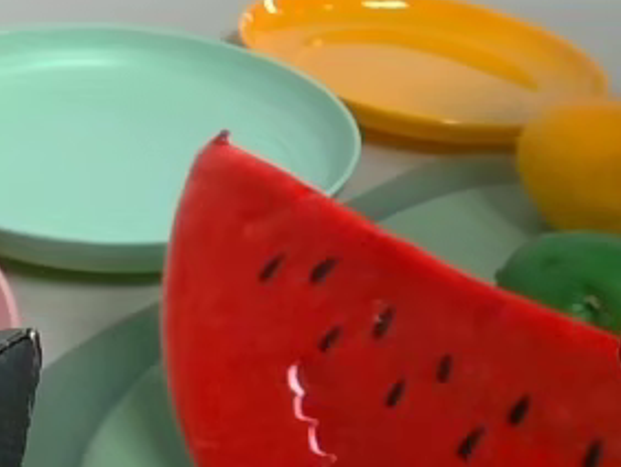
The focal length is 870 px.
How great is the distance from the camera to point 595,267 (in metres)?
0.233

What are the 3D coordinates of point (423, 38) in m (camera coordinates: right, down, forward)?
(0.066, -0.115, 0.527)

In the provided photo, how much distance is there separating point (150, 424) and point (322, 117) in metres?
0.187

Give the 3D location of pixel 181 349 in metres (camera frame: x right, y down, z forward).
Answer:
(-0.029, 0.026, 0.190)

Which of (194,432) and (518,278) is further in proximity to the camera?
(518,278)

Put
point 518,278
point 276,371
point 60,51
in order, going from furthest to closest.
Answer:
point 60,51 → point 518,278 → point 276,371

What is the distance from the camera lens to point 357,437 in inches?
6.56

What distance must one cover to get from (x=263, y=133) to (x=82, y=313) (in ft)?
0.477

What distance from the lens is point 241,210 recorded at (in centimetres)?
18.6

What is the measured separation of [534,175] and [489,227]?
0.089ft

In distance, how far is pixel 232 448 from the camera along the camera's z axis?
181 millimetres

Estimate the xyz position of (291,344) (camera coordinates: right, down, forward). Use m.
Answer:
(-0.004, 0.023, 0.176)

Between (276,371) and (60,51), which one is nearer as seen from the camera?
(276,371)

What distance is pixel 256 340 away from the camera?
0.181 meters

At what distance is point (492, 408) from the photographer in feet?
0.503

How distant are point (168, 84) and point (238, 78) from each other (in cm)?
3.4

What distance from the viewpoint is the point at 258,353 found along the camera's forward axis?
0.180 m

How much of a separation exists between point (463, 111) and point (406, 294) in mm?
284

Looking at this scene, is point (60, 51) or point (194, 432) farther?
point (60, 51)

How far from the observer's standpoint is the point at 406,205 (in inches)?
13.73

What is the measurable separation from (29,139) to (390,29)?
0.260 meters

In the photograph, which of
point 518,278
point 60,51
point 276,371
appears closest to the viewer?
point 276,371

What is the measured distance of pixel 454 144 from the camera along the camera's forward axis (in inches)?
15.88
